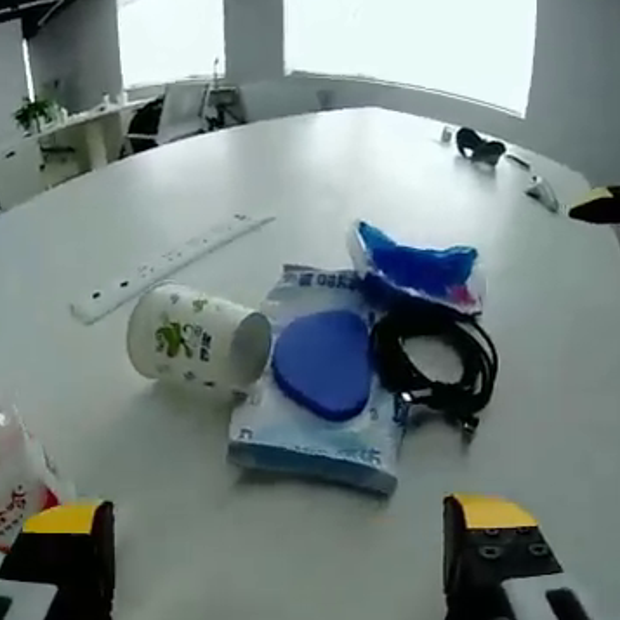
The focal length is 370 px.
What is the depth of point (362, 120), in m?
1.172
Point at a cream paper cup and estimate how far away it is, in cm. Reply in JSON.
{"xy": [190, 337], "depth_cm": 22.1}
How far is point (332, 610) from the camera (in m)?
0.157
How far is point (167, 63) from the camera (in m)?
2.776
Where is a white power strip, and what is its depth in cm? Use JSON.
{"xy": [105, 296], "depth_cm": 36.3}
